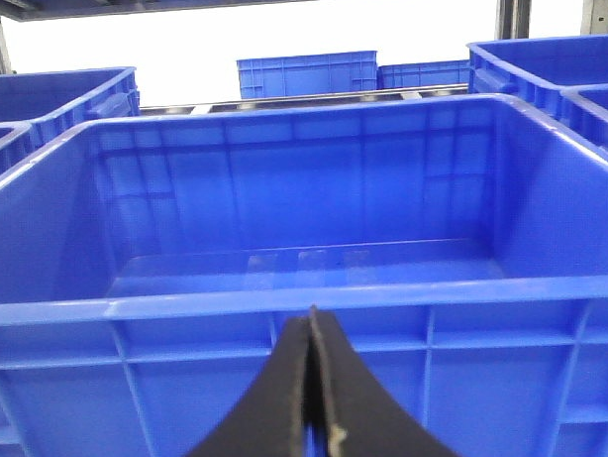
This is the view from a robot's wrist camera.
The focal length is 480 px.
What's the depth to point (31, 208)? 37.7 cm
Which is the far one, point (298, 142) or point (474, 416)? Point (298, 142)
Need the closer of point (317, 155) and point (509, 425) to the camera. Point (509, 425)
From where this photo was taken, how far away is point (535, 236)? 40.3 cm
